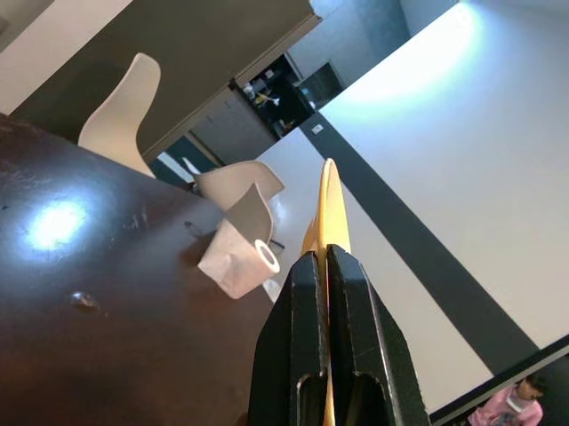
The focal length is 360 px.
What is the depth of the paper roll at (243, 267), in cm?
63.7
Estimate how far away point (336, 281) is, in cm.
8.9
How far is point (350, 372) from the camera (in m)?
0.07
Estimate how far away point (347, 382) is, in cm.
6.8
